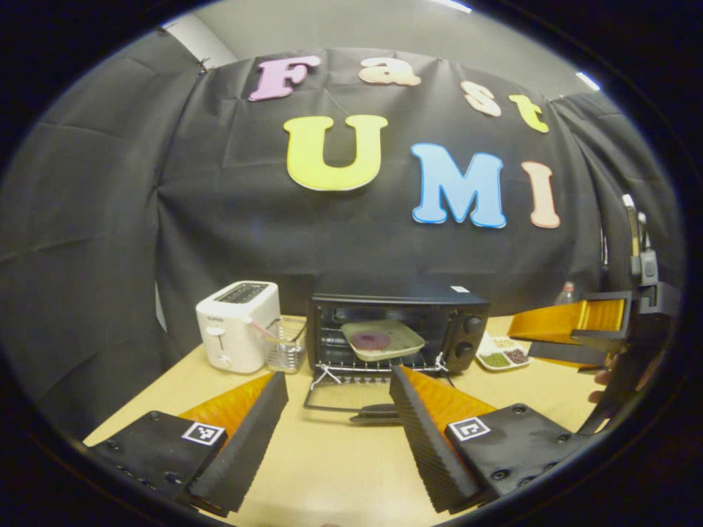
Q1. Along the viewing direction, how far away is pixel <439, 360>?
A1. ~45.0 centimetres

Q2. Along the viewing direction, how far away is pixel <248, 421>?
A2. ~7.3 centimetres

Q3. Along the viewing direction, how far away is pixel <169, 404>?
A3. ~26.7 centimetres

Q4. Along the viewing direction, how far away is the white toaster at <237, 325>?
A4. ~40.6 centimetres

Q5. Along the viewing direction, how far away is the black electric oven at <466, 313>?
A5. ~42.4 centimetres

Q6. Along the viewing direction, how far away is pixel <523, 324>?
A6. ~58.5 centimetres

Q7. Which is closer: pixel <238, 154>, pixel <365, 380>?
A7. Pixel <365, 380>

